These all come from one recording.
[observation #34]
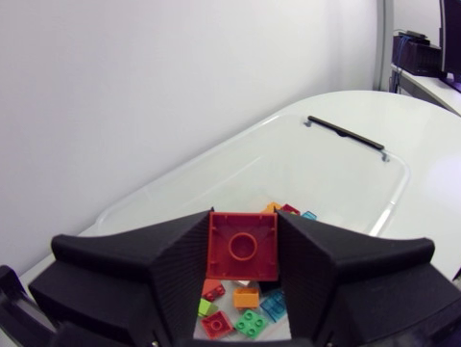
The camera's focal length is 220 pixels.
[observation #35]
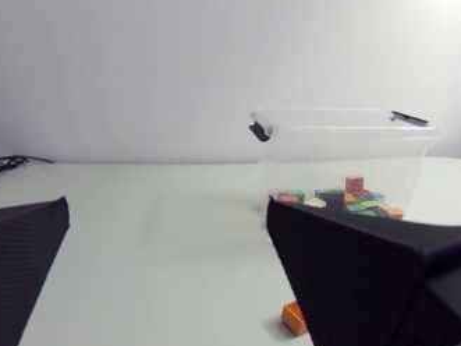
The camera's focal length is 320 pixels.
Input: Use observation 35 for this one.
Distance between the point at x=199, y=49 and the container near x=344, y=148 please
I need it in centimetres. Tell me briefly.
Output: Estimated: 47.7 cm.
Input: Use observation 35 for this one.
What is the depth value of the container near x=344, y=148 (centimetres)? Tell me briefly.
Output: Somewhere near 40.5 cm.
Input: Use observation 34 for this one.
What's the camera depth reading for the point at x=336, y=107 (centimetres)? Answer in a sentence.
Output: The depth is 63.6 cm.
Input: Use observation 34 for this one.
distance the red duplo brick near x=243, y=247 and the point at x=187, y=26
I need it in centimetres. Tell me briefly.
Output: 45.5 cm
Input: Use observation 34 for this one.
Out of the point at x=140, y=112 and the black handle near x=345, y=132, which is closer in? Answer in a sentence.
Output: The black handle near x=345, y=132 is closer.
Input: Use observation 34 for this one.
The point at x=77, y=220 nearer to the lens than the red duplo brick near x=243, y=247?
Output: no
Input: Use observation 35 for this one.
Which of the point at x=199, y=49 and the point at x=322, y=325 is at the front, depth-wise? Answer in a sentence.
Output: The point at x=322, y=325 is closer to the camera.
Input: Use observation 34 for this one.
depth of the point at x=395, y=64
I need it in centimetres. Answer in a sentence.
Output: Its depth is about 91.7 cm.
